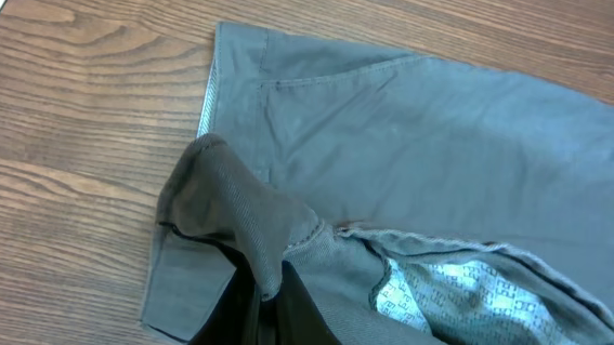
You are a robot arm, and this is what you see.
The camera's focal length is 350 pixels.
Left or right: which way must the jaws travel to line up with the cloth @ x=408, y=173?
right
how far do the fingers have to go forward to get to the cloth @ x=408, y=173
about 186 mm
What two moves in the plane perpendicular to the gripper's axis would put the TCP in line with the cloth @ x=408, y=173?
118 mm right, 75 mm down
